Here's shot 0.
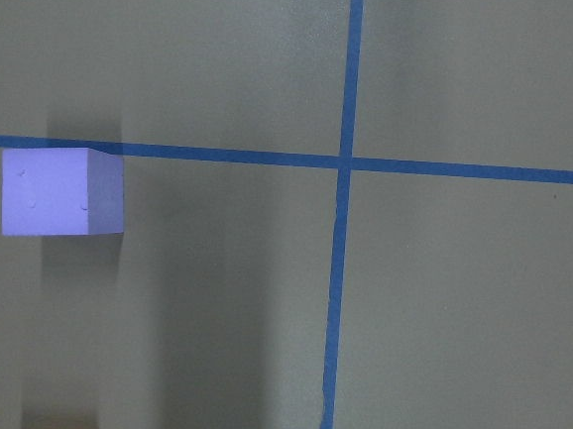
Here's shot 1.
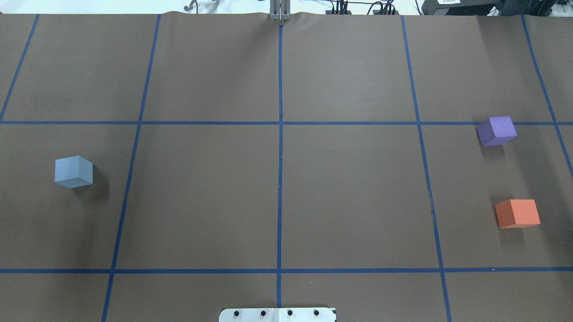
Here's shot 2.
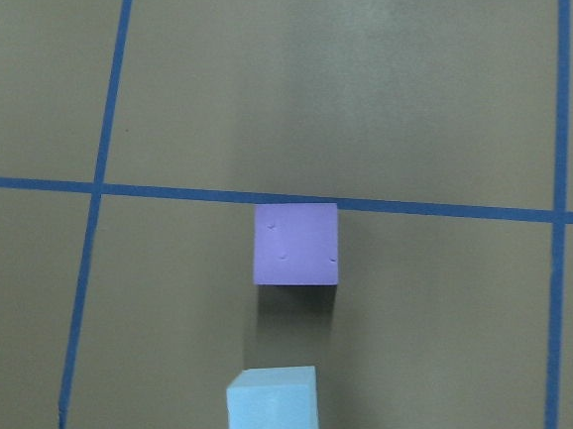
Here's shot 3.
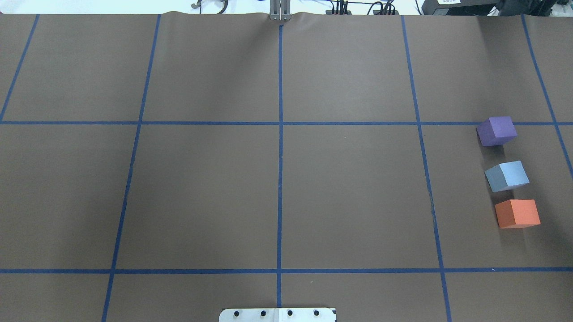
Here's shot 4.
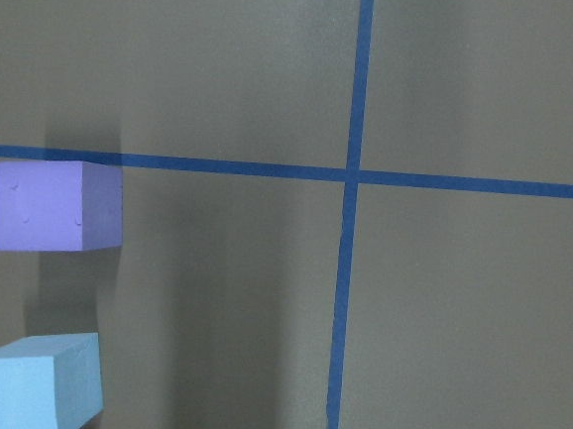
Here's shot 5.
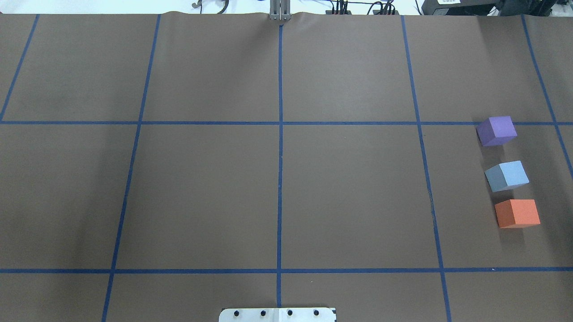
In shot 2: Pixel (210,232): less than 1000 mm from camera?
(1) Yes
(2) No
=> 1
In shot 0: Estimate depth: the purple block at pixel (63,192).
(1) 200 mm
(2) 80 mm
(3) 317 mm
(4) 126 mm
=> 3
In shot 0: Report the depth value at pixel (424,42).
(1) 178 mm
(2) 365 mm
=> 2
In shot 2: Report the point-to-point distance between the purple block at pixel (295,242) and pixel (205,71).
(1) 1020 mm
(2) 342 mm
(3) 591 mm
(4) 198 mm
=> 4
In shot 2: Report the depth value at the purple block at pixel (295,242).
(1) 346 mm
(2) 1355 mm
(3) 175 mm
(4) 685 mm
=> 1
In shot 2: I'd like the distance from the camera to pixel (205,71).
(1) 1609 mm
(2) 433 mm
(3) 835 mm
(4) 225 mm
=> 2
